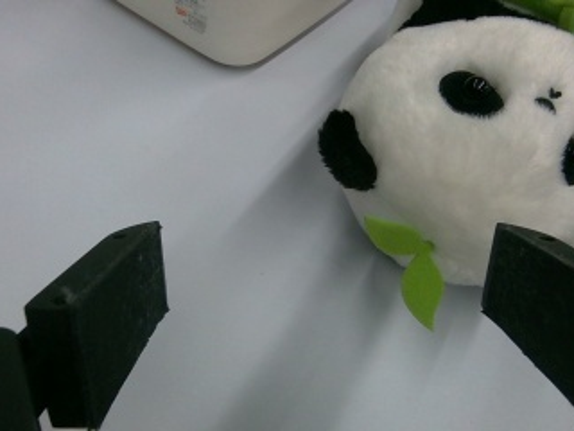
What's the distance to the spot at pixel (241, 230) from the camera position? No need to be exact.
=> 22 centimetres
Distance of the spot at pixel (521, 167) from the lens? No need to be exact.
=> 14 centimetres
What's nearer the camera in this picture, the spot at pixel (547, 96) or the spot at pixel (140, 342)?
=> the spot at pixel (140, 342)
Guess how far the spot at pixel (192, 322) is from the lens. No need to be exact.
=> 19 centimetres
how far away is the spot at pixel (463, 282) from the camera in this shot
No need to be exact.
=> 18 centimetres
